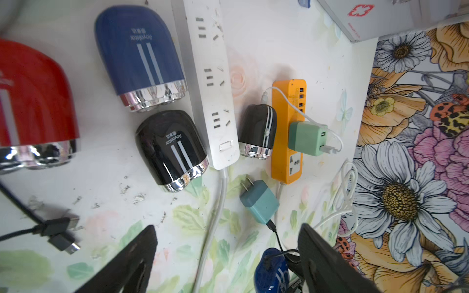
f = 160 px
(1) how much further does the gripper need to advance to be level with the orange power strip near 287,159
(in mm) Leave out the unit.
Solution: 161
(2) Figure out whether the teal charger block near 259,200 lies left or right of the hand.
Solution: right
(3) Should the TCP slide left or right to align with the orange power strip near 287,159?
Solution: right
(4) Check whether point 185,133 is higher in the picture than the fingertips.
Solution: yes
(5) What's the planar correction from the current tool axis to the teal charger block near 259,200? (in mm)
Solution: right 46, down 98
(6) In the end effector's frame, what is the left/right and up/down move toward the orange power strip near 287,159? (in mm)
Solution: right 93, down 54
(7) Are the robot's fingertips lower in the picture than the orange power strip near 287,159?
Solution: yes
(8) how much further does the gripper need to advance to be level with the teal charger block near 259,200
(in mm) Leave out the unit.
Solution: 121
